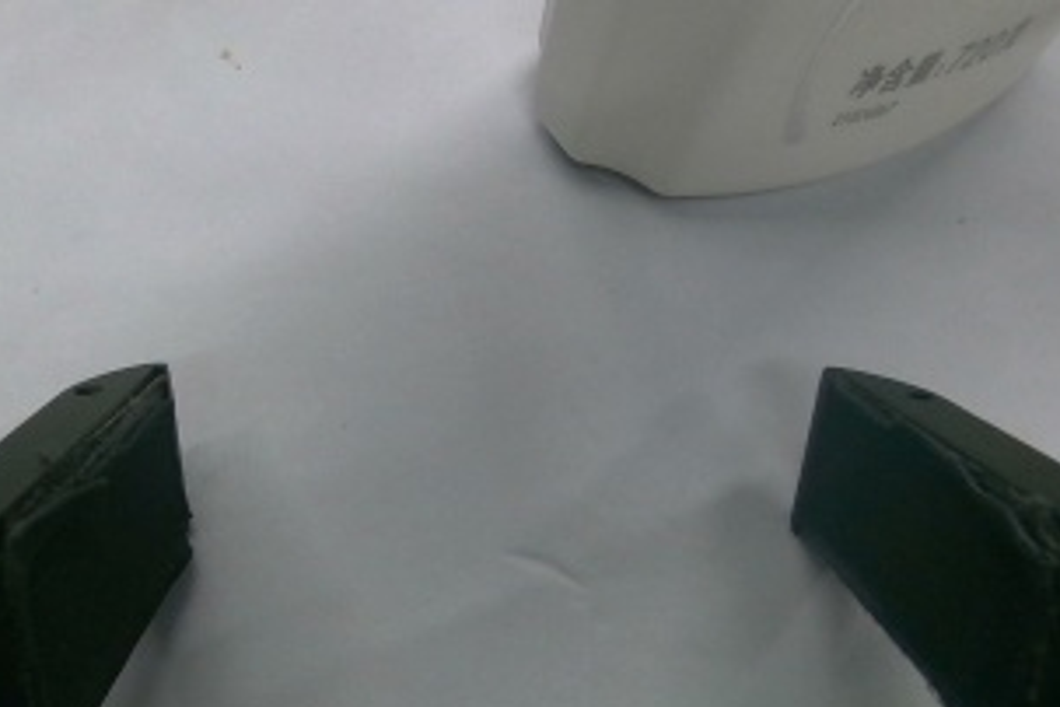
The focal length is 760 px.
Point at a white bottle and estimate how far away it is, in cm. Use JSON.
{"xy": [718, 96], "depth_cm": 10.4}
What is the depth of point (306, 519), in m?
0.10
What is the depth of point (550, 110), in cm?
12.3
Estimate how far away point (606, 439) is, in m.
0.11
